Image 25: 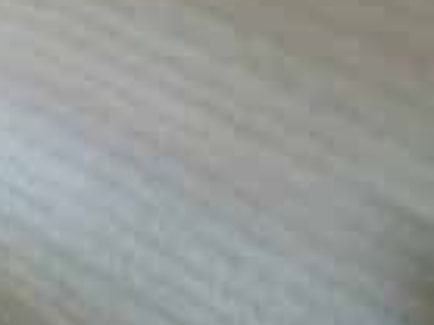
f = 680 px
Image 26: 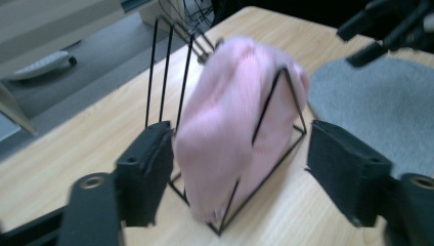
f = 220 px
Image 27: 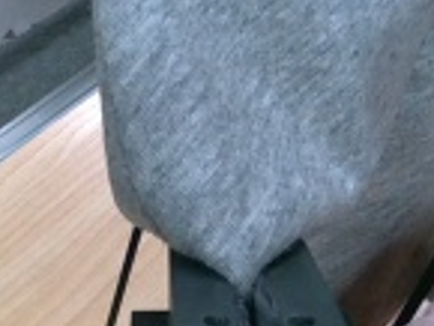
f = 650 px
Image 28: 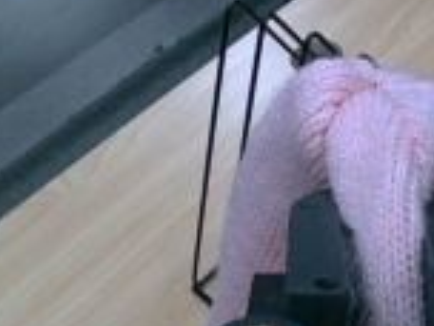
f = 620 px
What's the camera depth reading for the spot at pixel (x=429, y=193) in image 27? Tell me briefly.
Approximately 15.8 centimeters.
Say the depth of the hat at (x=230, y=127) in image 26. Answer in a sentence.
Its depth is about 14.6 centimeters.
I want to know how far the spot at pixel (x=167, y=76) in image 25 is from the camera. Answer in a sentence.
It's about 12.6 centimeters away.
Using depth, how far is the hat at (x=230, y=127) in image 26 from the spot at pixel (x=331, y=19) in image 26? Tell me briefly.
Roughly 137.2 centimeters.
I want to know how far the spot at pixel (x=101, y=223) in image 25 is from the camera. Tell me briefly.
About 11.7 centimeters.
